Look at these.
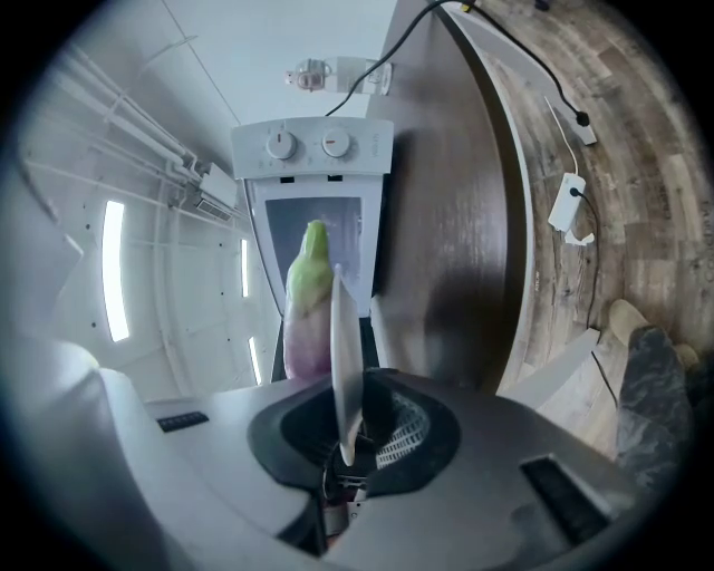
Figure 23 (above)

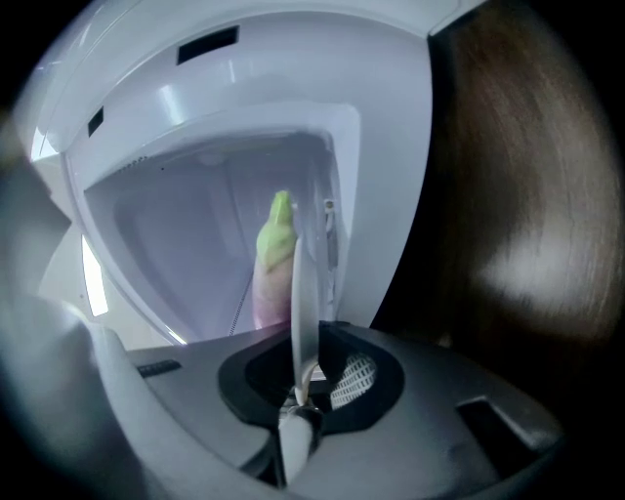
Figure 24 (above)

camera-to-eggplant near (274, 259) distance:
0.102 m.
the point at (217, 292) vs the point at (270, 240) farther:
The point at (217, 292).
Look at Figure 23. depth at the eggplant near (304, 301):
0.099 m.
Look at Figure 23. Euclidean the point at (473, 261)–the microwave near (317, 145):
0.240 m.
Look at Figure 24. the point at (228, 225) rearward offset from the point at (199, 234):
0.086 m.
